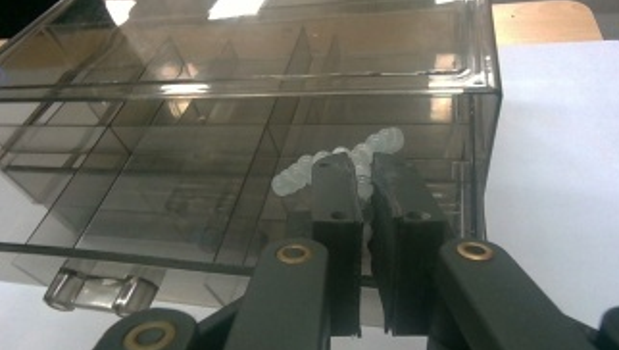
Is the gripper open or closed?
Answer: The gripper is nearly closed, with just a narrow gap between its jaws.
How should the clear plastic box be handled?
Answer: Gently, so it doesn't crack or scratch.
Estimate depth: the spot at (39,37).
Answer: I'd say 8.7 inches.
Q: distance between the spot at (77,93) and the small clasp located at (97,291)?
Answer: ~3.7 inches
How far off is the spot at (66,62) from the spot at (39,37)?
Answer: Close to 0.7 inches.
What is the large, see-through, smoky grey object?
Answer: It is a plastic box with dividers inside.
